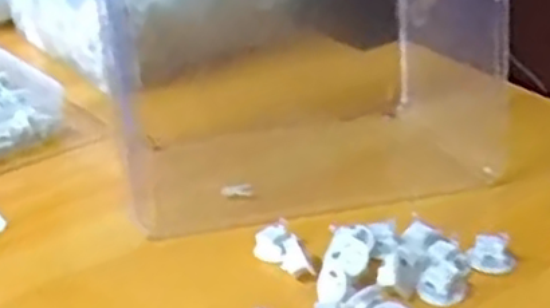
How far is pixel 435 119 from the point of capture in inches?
33.02

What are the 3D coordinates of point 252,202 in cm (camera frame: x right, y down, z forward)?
(-1.8, 4.0, 72.1)

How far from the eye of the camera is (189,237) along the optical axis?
2.236 feet

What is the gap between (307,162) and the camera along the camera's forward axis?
807 mm

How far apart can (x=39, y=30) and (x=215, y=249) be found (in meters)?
0.453

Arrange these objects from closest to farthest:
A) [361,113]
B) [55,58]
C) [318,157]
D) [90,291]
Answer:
[90,291] < [318,157] < [361,113] < [55,58]

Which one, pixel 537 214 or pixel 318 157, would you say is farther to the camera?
pixel 318 157

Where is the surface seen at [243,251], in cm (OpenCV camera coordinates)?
(-2.4, 7.2, 66.2)

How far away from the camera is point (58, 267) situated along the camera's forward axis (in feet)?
2.179

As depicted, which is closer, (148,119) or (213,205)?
(213,205)

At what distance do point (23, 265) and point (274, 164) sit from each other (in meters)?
0.247

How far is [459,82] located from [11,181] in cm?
45.0

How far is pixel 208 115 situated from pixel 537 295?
44.9 cm

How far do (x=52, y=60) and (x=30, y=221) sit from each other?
356 millimetres

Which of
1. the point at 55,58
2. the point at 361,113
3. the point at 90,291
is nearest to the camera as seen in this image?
the point at 90,291

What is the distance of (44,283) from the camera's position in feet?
2.131

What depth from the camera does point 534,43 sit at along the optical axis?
106.4cm

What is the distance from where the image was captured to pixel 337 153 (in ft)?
2.669

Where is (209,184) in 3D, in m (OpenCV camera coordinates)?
(-0.056, 0.026, 0.757)

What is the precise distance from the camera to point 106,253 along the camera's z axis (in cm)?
67.7

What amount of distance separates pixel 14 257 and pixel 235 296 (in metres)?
0.182

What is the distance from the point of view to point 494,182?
0.727 metres

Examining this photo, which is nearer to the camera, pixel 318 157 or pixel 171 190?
pixel 171 190
